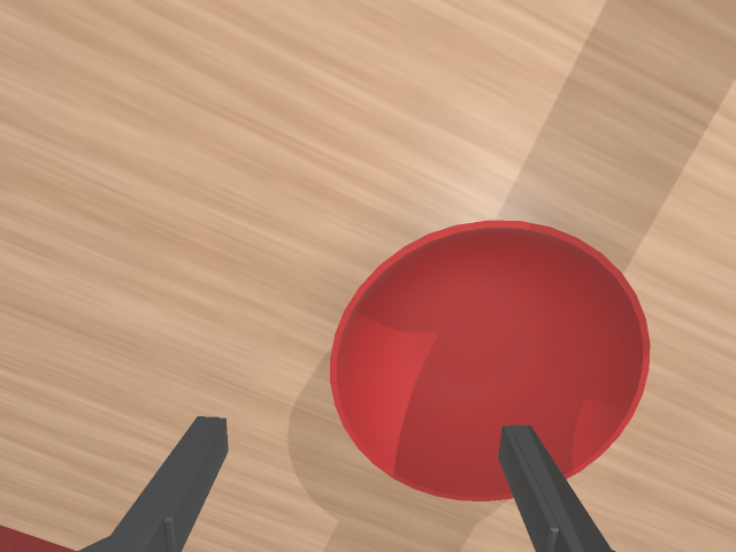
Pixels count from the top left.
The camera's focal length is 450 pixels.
> The bowl @ x=488, y=355: less than 60 cm from camera?
a. Yes b. No
a. Yes
> The point at x=431, y=522: less than 63 cm from camera?
a. No b. Yes
b. Yes
> The point at x=510, y=415: less than 50 cm from camera?
a. Yes b. No
a. Yes
> The point at x=465, y=132: less than 43 cm from camera?
a. No b. Yes
b. Yes
> The point at x=553, y=78: less than 10 cm from camera?
a. Yes b. No
b. No
> The point at x=622, y=435: less than 40 cm from camera?
a. Yes b. No
a. Yes
